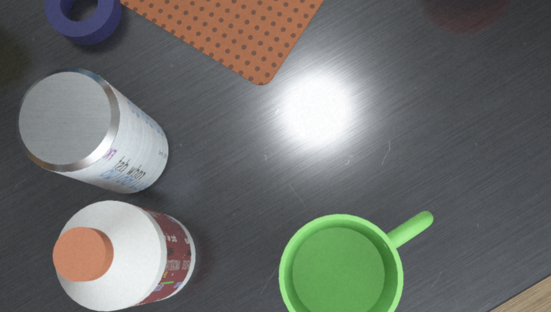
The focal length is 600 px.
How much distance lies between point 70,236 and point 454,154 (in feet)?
0.94

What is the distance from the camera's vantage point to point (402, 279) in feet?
1.18

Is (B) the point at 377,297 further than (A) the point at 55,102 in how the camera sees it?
Yes

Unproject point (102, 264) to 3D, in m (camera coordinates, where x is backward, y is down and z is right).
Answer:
(-0.328, 0.059, -0.094)

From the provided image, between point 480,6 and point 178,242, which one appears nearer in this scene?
point 178,242

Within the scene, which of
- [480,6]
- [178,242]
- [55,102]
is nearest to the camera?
[55,102]

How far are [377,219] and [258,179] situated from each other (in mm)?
97

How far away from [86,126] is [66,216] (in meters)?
0.14

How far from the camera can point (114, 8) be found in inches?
19.23

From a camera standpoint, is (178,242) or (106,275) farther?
(178,242)

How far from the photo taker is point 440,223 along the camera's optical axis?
1.488 feet

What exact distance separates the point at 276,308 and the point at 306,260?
0.04 meters

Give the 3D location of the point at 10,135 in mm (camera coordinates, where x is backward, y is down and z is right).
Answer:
(-496, -17, -220)

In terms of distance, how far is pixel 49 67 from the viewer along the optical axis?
1.652 ft

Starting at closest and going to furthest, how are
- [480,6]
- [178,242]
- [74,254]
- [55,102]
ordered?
[74,254] < [55,102] < [178,242] < [480,6]

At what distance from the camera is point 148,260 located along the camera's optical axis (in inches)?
14.26

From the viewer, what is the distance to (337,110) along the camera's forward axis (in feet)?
1.56

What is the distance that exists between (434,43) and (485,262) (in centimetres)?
17.4

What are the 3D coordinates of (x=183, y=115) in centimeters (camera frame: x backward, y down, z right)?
(-48.6, -3.3, -7.5)

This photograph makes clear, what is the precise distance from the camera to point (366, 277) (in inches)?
17.62

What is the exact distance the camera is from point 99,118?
363mm

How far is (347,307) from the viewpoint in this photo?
44.5 cm
